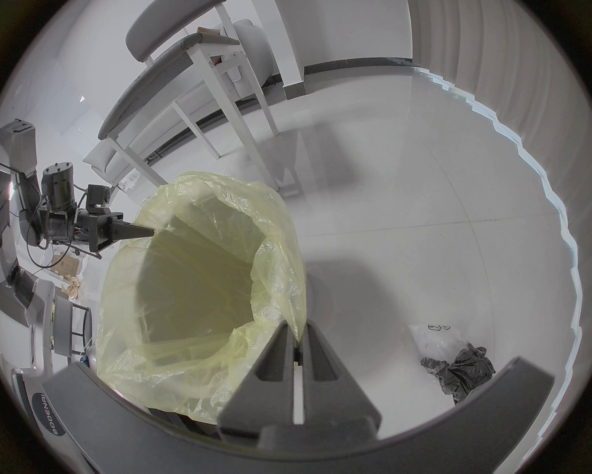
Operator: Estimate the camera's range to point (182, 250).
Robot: ~0.194 m
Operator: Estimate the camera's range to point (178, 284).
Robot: ~0.188 m
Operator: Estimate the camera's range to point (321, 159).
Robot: ~0.500 m
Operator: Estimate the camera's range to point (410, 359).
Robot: ~0.213 m
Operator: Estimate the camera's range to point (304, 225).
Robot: ~0.407 m
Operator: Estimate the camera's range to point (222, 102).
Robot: ~0.245 m
